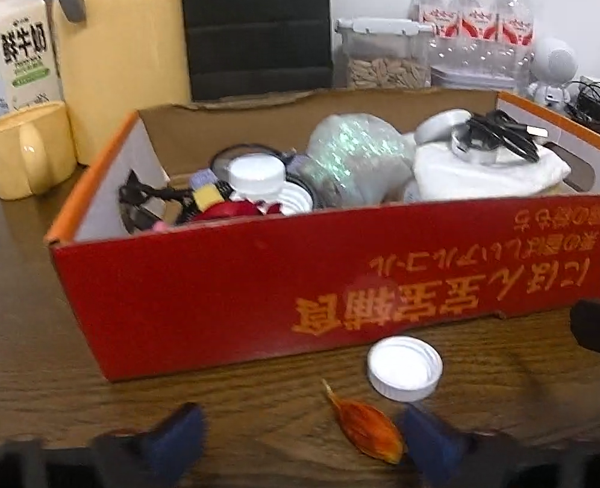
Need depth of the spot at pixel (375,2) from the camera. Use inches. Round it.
Approximately 23 inches.

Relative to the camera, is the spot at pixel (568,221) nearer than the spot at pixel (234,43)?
Yes.

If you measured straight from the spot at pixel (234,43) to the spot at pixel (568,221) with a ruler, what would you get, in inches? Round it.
Close to 18 inches.

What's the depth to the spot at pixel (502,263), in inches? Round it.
Its depth is about 7 inches.

